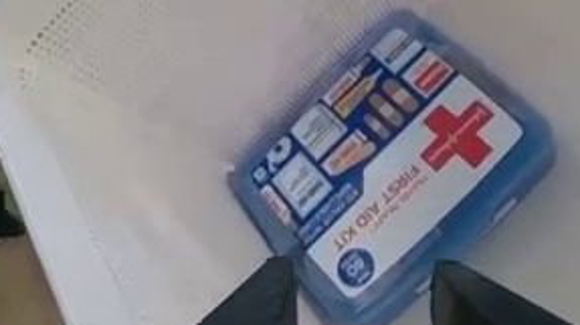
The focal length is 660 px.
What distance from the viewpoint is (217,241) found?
0.34 metres

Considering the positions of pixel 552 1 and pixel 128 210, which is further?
pixel 552 1

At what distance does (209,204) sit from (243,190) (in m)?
0.03

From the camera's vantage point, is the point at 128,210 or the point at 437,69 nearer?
the point at 128,210

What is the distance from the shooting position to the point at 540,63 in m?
0.38

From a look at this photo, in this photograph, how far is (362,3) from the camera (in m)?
0.39

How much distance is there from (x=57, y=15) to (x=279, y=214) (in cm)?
16.0

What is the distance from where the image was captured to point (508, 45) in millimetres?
394

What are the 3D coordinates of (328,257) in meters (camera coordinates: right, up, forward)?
(0.021, -0.052, 0.356)

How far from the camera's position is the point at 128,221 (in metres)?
0.27

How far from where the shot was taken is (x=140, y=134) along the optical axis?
35.9 centimetres

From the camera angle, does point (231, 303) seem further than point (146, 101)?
No

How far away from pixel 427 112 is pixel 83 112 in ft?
0.59

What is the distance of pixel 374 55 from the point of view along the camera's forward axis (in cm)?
39.2

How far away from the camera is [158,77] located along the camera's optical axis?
1.153 feet

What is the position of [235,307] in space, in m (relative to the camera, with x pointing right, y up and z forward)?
(-0.007, -0.019, 0.086)

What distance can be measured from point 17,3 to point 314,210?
0.18m

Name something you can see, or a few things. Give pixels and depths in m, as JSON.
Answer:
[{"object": "red-cross pack", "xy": [391, 170], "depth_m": 0.358}]
